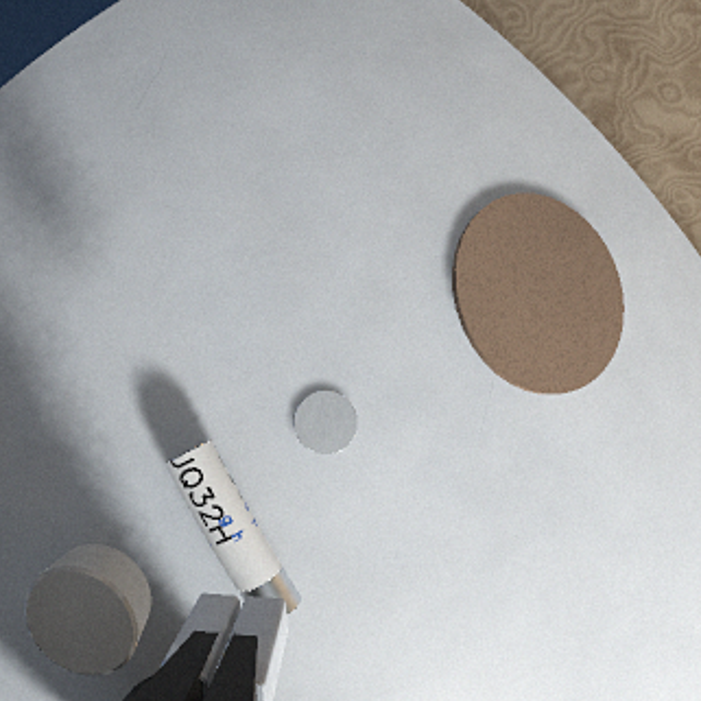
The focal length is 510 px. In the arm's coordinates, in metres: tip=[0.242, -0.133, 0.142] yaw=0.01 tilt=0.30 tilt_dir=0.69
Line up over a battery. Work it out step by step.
Battery: pixel (230, 525)
Where the gripper would land: (240, 557)
Gap right in the picture: about -0.003 m
Gap up in the picture: about 0.010 m
Picture right, in the arm's axes = (cos(yaw), sin(yaw)) = (cos(0.01), sin(0.01)) = (1.000, 0.010)
Picture up, in the arm's axes = (-sin(yaw), cos(yaw)) = (-0.010, 1.000)
Move = gap right * picture right + gap up * picture up = -0.003 * (1.000, 0.010) + 0.010 * (-0.010, 1.000) = (-0.003, 0.010) m
New position = tip + move = (0.242, -0.133) + (-0.003, 0.010) = (0.239, -0.123) m
Distance to move = sqrt((-0.003)^2 + 0.010^2) = 0.010 m
Lined up to begin with (within 0.02 m)? 0.010 < 0.02, so yes
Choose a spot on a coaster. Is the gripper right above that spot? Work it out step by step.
Coaster: pixel (538, 293)
Where the gripper would land: (240, 557)
Gap right in the picture: about 0.124 m
Gap up in the picture: about 0.098 m
Picture right, in the arm's axes = (cos(yaw), sin(yaw)) = (cos(0.01), sin(0.01)) = (1.000, 0.010)
Picture up, in the arm's axes = (-sin(yaw), cos(yaw)) = (-0.010, 1.000)
Move = gap right * picture right + gap up * picture up = 0.124 * (1.000, 0.010) + 0.098 * (-0.010, 1.000) = (0.123, 0.099) m
New position = tip + move = (0.242, -0.133) + (0.123, 0.099) = (0.365, -0.034) m
Distance to move = sqrt(0.123^2 + 0.099^2) = 0.158 m
Lined up (within 0.02 m)? 0.158 >= 0.02, so no
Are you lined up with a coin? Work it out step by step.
Coin: pixel (326, 422)
Where the gripper would land: (240, 557)
Gap right in the picture: about 0.031 m
Gap up in the picture: about 0.045 m
Picture right, in the arm's axes = (cos(yaw), sin(yaw)) = (cos(0.01), sin(0.01)) = (1.000, 0.010)
Picture up, in the arm's axes = (-sin(yaw), cos(yaw)) = (-0.010, 1.000)
Move = gap right * picture right + gap up * picture up = 0.031 * (1.000, 0.010) + 0.045 * (-0.010, 1.000) = (0.031, 0.045) m
New position = tip + move = (0.242, -0.133) + (0.031, 0.045) = (0.273, -0.088) m
Distance to move = sqrt(0.031^2 + 0.045^2) = 0.055 m
Lined up (within 0.02 m)? 0.055 >= 0.02, so no
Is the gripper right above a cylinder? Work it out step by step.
Cylinder: pixel (88, 610)
Where the gripper would land: (240, 557)
Gap right in the picture: about -0.049 m
Gap up in the picture: about -0.016 m
Picture right, in the arm's axes = (cos(yaw), sin(yaw)) = (cos(0.01), sin(0.01)) = (1.000, 0.010)
Picture up, in the arm's axes = (-sin(yaw), cos(yaw)) = (-0.010, 1.000)
Move = gap right * picture right + gap up * picture up = -0.049 * (1.000, 0.010) + (-0.016) * (-0.010, 1.000) = (-0.049, -0.016) m
New position = tip + move = (0.242, -0.133) + (-0.049, -0.016) = (0.193, -0.149) m
Distance to move = sqrt((-0.049)^2 + (-0.016)^2) = 0.052 m
Lined up (within 0.02 m)? 0.052 >= 0.02, so no
